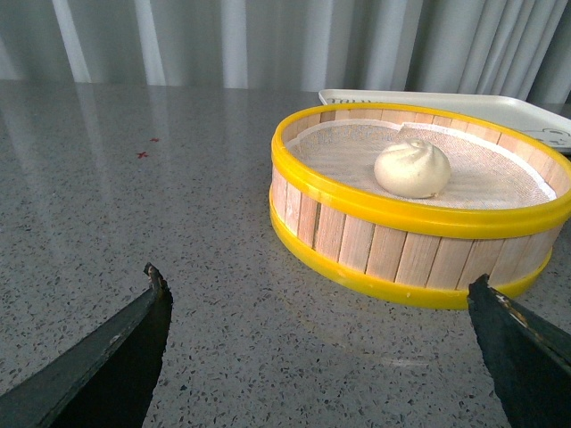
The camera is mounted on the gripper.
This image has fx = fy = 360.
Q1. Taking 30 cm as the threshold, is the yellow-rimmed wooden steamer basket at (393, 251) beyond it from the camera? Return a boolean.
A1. false

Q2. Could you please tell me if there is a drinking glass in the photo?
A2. No, there is no drinking glass in the photo.

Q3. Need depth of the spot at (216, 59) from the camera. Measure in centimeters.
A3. 68

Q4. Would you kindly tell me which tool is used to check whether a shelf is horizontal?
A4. A spirit level

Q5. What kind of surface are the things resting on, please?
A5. A dark grey speckled surface

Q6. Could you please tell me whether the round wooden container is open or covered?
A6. Open, with no lid on

